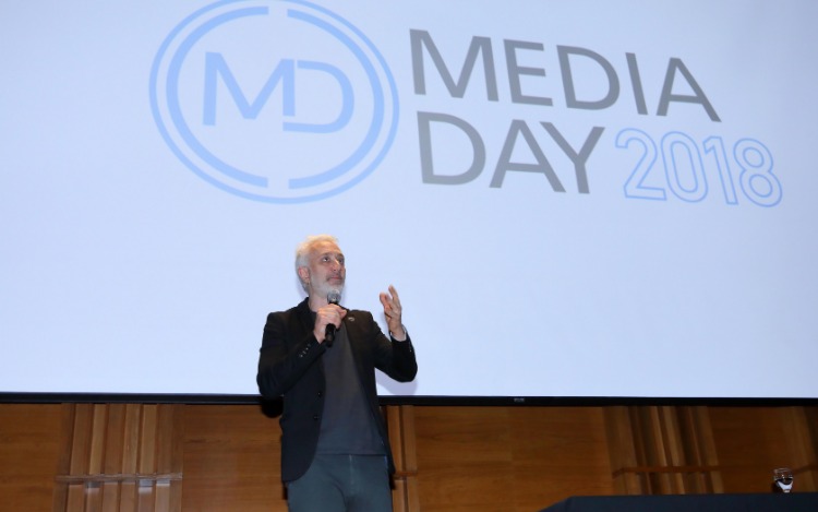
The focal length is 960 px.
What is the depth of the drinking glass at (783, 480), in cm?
282.8
